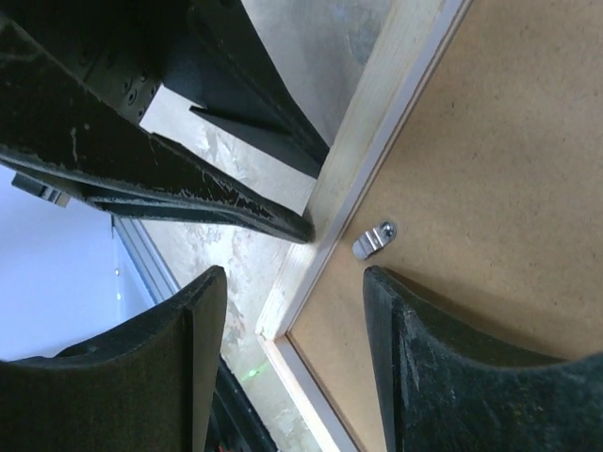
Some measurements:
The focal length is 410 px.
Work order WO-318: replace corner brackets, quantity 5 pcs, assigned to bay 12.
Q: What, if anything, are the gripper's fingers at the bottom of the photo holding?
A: Nothing
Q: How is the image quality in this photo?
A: The picture is somewhat soft and grainy, though the main objects are still clear.
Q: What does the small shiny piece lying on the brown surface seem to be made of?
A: Silvery metal
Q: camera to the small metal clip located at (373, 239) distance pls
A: 14.8 cm
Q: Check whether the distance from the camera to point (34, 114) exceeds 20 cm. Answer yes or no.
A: No
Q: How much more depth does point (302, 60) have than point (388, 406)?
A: 6.6 cm
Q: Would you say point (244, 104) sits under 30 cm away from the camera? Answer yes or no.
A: Yes
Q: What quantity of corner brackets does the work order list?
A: The work order lists 5 pcs of corner brackets.
